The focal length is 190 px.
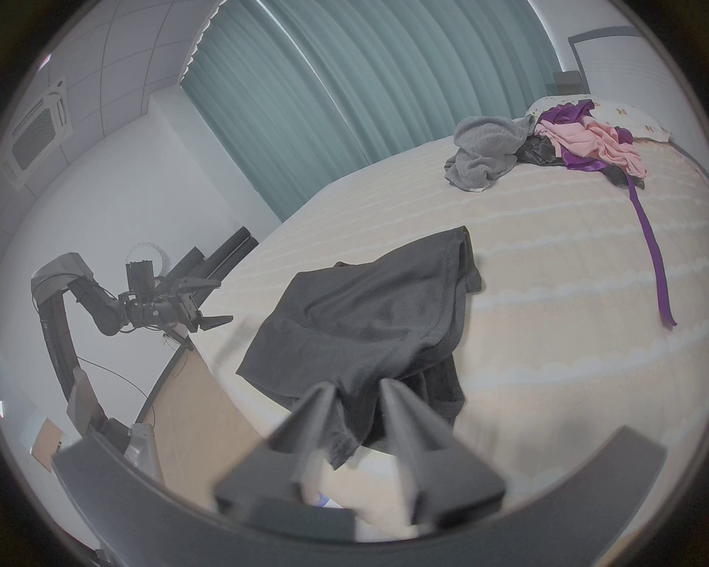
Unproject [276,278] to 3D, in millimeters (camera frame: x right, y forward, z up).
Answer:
(-206, 488, 14)

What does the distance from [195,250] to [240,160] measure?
49.96 inches

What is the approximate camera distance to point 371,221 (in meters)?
0.435

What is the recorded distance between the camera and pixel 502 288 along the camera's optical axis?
0.531 feet

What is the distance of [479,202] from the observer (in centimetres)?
27.7

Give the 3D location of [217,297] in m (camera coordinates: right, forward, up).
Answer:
(-0.600, 0.730, -0.059)

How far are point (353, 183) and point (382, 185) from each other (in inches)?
15.89

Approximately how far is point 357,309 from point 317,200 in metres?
1.109

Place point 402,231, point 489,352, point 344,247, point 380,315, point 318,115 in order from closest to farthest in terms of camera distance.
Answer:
point 489,352 → point 380,315 → point 402,231 → point 344,247 → point 318,115

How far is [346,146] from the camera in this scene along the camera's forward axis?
4.911 ft

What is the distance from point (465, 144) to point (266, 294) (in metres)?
0.557

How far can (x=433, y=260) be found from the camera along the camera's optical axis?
0.600 ft

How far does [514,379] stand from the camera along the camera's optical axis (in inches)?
4.17

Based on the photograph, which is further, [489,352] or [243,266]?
[243,266]

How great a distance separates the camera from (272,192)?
7.392 feet

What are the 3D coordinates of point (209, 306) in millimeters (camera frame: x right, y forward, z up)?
(-616, 692, -98)

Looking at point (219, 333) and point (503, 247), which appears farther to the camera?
point (219, 333)

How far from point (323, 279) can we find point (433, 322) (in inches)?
7.06

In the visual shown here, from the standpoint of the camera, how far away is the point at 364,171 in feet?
3.767

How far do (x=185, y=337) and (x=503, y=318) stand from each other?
2.836m

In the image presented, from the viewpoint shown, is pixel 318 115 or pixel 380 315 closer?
pixel 380 315

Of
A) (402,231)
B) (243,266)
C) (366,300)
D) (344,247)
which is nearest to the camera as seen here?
(366,300)

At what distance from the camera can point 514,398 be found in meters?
0.097
